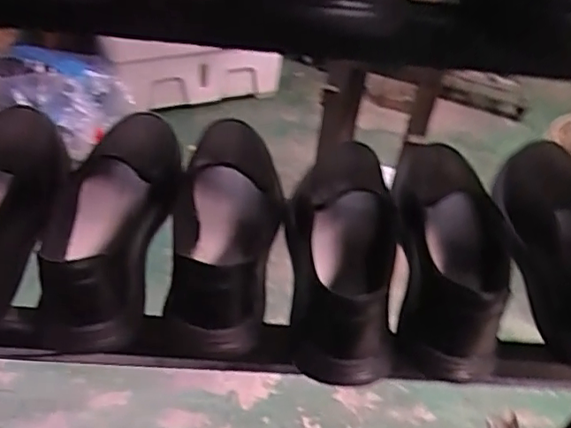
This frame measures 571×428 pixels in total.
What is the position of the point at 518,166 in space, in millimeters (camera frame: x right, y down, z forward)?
(260, -53, 645)

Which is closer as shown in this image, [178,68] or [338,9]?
[338,9]

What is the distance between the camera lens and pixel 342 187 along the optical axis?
505 millimetres

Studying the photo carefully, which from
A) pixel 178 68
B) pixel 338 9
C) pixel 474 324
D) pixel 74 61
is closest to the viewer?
pixel 338 9

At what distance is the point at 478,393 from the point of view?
1.255 m

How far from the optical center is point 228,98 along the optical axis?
201.0cm

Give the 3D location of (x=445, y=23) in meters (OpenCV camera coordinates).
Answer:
(0.080, -0.096, 0.291)

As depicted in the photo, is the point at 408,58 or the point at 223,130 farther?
the point at 223,130

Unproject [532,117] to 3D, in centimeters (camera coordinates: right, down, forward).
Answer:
(93.6, -36.7, 218.6)

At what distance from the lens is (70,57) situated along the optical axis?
1.636 metres

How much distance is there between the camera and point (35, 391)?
1167 mm

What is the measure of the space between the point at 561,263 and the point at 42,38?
1.681 metres

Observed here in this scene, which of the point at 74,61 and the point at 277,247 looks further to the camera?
the point at 74,61

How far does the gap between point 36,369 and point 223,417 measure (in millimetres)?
396

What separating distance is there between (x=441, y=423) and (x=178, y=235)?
0.904 m

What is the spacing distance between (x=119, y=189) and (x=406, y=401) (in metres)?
0.883

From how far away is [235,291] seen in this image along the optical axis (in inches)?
18.35

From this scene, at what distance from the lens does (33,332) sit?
475 mm

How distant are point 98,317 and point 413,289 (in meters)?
0.271

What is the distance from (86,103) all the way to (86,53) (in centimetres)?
14.4

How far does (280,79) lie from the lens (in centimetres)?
225.7

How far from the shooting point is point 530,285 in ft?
1.877

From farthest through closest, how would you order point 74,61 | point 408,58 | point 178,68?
point 178,68
point 74,61
point 408,58
